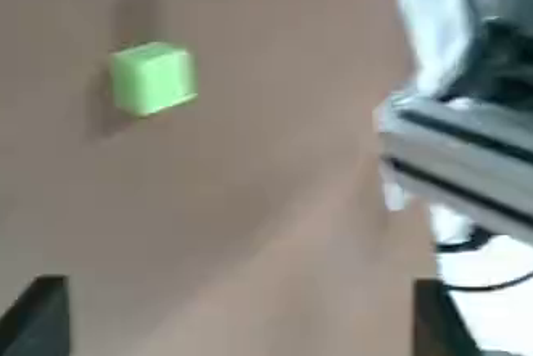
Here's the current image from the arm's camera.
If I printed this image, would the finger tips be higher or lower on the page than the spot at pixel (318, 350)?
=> Higher.
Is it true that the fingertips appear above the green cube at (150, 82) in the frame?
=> No.
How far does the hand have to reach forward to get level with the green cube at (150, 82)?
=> 7 cm.
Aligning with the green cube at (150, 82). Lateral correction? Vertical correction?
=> 4 cm to the left / 4 cm up.
